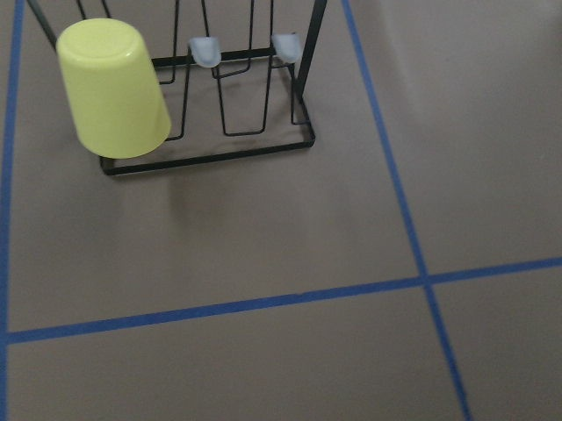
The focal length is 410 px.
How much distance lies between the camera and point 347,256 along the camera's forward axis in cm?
43.1

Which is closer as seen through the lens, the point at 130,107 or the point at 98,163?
the point at 130,107

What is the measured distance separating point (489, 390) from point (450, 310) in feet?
0.277

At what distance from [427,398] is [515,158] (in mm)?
314

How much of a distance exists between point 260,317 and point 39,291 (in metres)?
0.205

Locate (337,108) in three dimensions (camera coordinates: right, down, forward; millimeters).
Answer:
(69, -126, 495)

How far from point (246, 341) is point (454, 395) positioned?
212 millimetres

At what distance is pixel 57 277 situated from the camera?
38.0 cm

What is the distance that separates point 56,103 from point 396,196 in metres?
0.388

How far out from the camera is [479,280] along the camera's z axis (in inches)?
17.56

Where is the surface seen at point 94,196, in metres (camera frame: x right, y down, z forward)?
(-0.188, -0.016, 0.411)

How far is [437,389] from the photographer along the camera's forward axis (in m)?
0.399

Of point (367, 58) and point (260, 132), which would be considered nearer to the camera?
point (260, 132)

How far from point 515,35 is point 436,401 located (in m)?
0.517

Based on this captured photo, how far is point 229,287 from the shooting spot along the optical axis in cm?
40.1

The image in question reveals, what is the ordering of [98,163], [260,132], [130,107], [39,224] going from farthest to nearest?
[260,132]
[98,163]
[39,224]
[130,107]

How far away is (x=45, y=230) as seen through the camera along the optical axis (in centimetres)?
39.3

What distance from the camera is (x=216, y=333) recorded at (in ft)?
1.262

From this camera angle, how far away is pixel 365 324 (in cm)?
40.9

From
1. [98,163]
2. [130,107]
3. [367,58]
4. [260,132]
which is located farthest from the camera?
[367,58]

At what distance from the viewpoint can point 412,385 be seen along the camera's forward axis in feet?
1.301

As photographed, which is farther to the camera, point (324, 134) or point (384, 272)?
point (324, 134)

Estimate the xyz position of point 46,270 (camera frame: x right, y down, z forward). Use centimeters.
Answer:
(-21.9, 5.5, 38.0)
